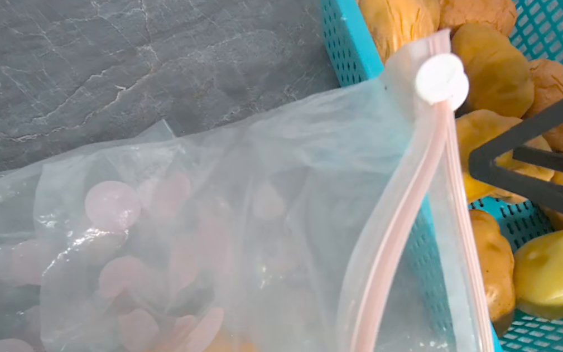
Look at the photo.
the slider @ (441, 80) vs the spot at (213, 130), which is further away I think the spot at (213, 130).
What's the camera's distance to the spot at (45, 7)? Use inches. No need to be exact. Approximately 13 inches.
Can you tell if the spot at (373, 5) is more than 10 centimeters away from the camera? yes
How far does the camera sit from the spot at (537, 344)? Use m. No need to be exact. Maybe 0.20 meters.
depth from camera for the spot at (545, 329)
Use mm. It's about 216 millimeters away.
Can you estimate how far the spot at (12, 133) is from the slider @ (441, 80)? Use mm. Straight line: 288 millimeters.
